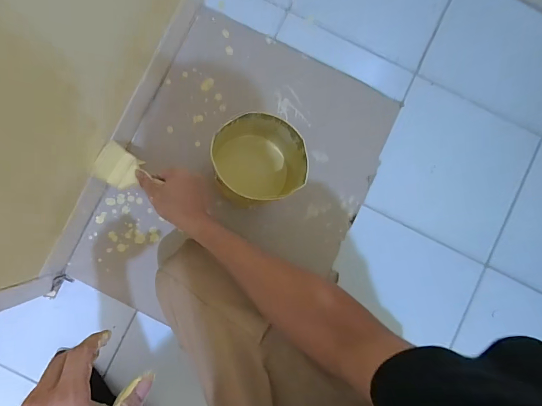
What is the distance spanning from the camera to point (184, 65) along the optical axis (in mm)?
684

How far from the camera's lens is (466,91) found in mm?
1026

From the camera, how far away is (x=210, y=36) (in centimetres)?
70.3

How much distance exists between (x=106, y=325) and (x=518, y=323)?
84.3 centimetres

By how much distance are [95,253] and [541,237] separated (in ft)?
3.026

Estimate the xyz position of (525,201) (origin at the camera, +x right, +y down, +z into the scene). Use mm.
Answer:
(530, -2, 804)

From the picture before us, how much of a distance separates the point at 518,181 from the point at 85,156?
0.868 m

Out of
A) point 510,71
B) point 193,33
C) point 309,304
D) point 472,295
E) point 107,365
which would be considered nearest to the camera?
point 309,304

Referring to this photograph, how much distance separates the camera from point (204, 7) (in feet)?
2.294

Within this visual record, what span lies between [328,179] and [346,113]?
0.139 m

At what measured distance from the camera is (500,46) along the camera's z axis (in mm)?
951

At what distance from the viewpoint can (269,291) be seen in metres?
0.403

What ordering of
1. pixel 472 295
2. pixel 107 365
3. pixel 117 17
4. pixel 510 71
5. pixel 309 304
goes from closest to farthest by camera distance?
pixel 309 304 → pixel 117 17 → pixel 107 365 → pixel 472 295 → pixel 510 71

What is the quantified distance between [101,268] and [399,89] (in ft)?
2.410

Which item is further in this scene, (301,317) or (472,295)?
(472,295)

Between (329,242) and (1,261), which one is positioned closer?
(1,261)

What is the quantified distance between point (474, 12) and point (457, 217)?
55.6 centimetres

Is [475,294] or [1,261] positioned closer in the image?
[1,261]

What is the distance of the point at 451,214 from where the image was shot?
2.806 ft

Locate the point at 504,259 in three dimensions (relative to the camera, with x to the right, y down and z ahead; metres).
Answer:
(0.486, 0.122, 0.791)

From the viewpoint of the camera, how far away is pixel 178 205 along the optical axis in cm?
45.6

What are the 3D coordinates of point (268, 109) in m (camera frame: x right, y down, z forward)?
(-0.009, -0.195, 0.714)

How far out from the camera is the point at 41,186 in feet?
1.445
